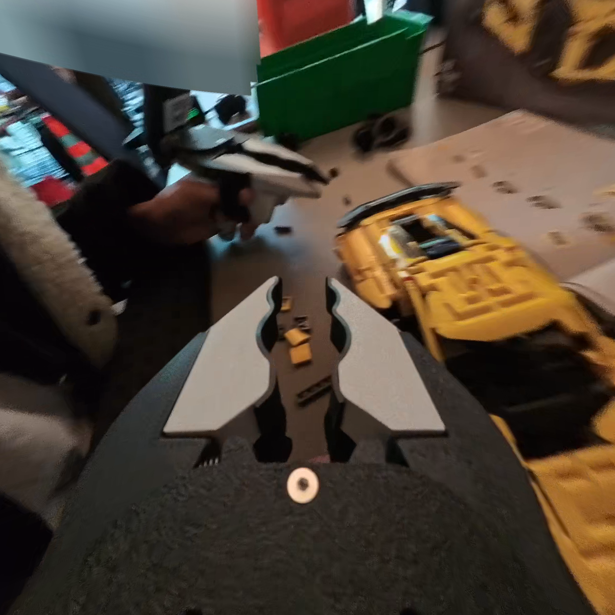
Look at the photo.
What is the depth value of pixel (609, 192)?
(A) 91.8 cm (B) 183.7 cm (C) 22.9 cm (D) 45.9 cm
C
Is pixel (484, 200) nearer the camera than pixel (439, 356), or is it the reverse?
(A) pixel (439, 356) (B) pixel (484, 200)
A
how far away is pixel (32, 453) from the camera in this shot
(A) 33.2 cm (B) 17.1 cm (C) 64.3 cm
B
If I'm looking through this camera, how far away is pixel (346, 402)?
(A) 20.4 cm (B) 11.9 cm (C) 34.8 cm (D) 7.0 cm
D
